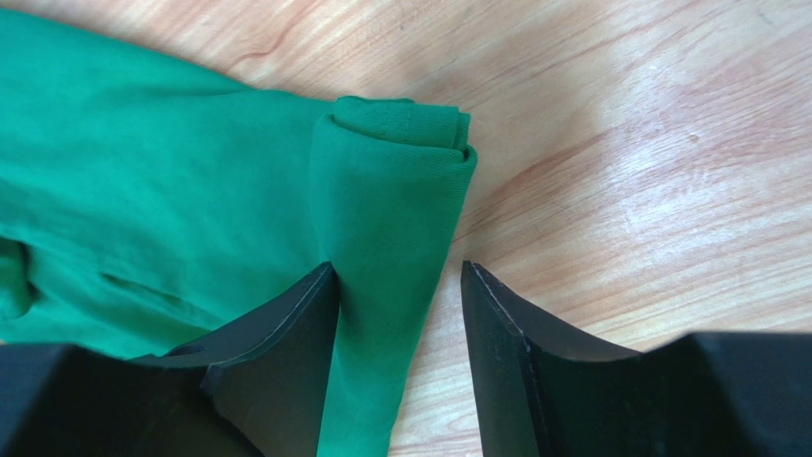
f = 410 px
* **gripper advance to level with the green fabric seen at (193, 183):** 44 millimeters
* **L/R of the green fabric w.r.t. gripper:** left
